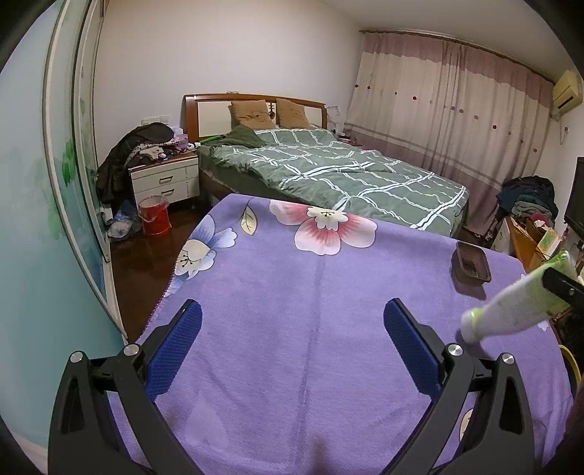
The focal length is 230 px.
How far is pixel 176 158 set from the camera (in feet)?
5.04

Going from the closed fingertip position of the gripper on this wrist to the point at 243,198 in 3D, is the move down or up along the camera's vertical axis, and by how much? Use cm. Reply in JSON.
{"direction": "up", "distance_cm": 10.3}

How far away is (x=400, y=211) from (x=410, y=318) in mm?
885

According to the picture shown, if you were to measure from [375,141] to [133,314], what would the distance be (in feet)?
11.18

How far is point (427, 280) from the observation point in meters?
0.26

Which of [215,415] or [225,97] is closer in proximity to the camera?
[215,415]

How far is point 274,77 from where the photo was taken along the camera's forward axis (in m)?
2.05

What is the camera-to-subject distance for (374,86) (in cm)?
257.3

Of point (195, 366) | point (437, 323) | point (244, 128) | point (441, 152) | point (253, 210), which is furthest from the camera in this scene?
point (441, 152)

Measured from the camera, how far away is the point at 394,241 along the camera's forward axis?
31.8 cm

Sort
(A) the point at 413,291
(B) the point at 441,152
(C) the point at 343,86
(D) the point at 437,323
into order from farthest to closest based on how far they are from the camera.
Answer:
(C) the point at 343,86
(B) the point at 441,152
(A) the point at 413,291
(D) the point at 437,323

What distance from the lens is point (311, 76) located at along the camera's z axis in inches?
91.25

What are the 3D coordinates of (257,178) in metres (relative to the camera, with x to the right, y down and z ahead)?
(-0.173, -0.329, 1.164)

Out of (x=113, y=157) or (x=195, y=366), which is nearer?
(x=195, y=366)

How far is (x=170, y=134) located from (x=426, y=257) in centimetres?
190.0

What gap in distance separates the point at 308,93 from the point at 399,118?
1.30 meters

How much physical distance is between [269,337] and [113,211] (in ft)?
6.01

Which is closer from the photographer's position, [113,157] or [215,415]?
[215,415]

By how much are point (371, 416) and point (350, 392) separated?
0.093 ft

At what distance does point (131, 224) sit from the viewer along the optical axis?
56.25 inches

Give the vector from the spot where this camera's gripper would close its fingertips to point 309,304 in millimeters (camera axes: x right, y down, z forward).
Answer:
(20, 30, 91)

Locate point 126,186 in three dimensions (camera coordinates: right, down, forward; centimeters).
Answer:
(-124.9, -41.0, 135.3)

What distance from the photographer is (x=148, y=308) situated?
97.8 centimetres

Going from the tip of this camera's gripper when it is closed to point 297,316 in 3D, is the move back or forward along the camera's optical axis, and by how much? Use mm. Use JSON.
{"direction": "forward", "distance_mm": 77}

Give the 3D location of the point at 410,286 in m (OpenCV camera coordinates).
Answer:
(0.154, 0.058, 0.253)

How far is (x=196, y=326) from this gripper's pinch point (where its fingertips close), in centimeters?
5.6

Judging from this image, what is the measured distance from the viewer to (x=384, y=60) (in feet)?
7.45
